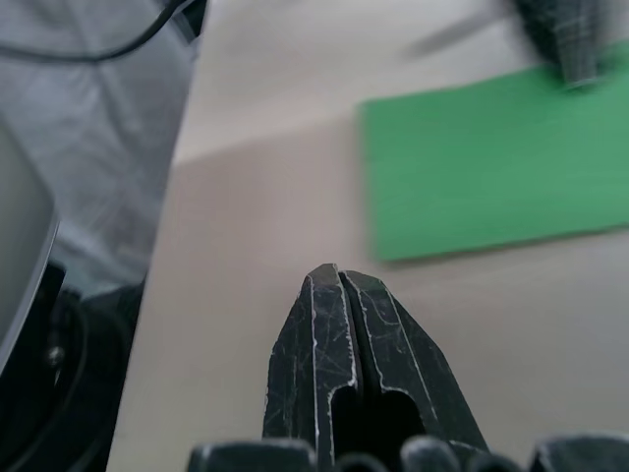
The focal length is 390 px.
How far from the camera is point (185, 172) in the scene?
18.7 cm

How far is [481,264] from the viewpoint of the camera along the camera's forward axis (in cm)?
11.3

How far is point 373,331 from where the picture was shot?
0.07 metres

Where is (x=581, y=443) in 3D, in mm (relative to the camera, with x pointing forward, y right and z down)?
(46, 32, 25)

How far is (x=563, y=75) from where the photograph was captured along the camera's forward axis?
13.3 cm

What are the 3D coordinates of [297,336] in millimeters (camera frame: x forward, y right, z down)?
(67, -3, 18)

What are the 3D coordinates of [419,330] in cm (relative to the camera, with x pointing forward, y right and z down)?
(6.9, 1.9, 1.7)

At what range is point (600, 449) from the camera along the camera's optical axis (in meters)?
0.04

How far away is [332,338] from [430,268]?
61 mm

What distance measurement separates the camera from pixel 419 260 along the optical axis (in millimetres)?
120

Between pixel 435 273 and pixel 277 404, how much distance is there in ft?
0.24

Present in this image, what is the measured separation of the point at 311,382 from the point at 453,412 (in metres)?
0.02

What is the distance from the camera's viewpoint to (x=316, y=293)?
0.07 m

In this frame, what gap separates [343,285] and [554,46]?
11.3 centimetres

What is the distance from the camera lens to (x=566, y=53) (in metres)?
0.12

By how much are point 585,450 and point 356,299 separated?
4.0cm

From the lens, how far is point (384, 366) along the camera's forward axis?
0.201 ft

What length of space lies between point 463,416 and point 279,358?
3.0 cm
